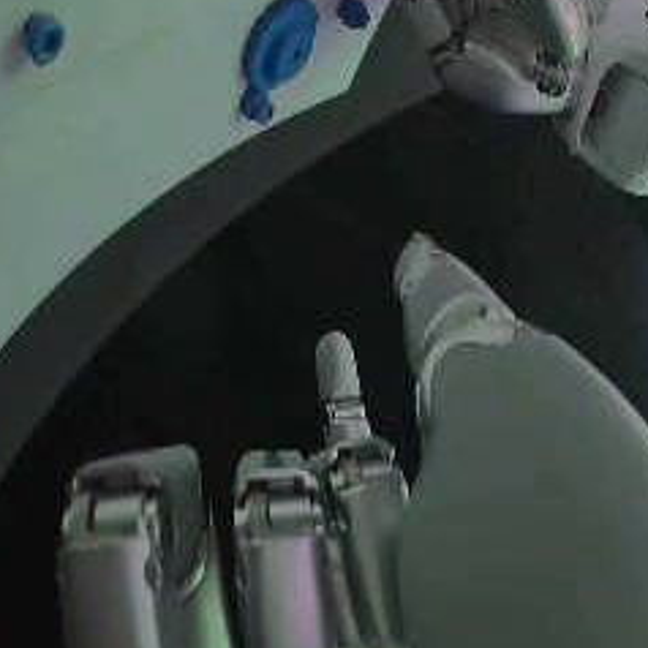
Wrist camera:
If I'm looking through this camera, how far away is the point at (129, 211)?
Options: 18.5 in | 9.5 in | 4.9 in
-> 9.5 in
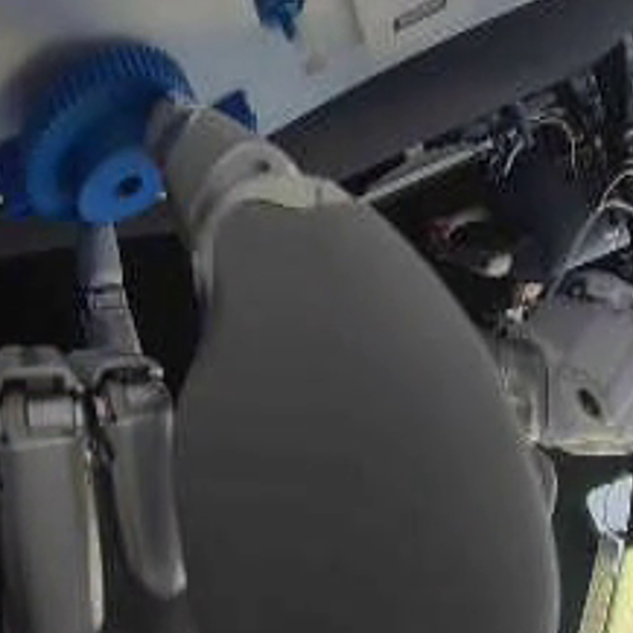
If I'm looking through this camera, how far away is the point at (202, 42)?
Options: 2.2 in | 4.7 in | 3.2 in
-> 4.7 in
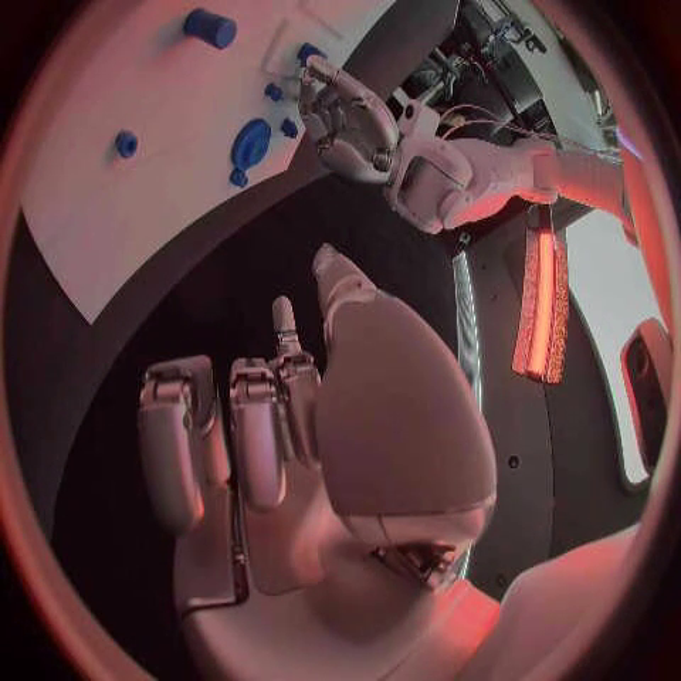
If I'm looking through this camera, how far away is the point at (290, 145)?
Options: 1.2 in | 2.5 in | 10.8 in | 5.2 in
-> 10.8 in
